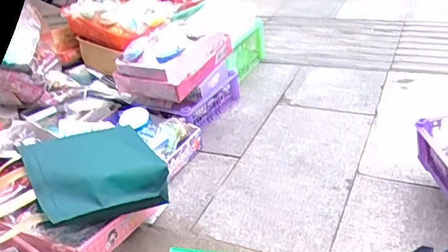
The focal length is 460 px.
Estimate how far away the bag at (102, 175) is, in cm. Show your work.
Endpoints: (34, 191), (164, 161)
Physical size: about 28.7 cm
Apparent size = sqrt((164 - 34)^2 + (191 - 161)^2) = 133 px
Distance = focal length * physical size / apparent size = 460 * 28.7 / 133 = 99.3 cm
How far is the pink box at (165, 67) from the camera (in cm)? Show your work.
Endpoints: (115, 62), (225, 62)
Physical size: about 33.6 cm
Apparent size = 225 - 115 = 110 px
Distance = focal length * physical size / apparent size = 460 * 33.6 / 110 = 140.5 cm
